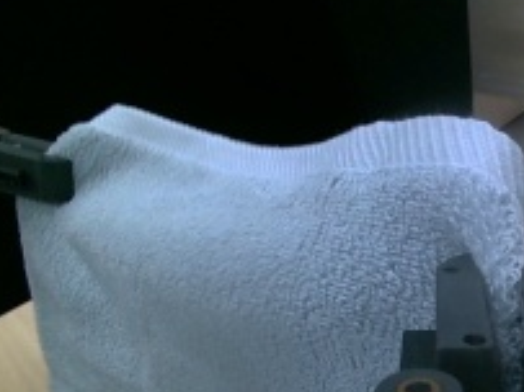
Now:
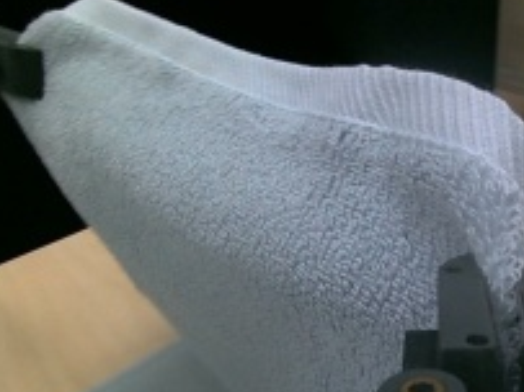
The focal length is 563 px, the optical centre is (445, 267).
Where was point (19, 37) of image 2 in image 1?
moved
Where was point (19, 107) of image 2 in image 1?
moved
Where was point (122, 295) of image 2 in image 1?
hidden
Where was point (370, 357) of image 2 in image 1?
out of view
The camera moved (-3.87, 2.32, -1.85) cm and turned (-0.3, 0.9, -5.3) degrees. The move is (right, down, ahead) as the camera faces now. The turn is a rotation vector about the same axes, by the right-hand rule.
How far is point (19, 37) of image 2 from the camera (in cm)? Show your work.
Match in image 1: it moved, so can't triangulate
Depth: about 26.3 cm
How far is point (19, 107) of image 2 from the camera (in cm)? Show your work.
Match in image 1: it moved, so can't triangulate
Depth: about 26.7 cm
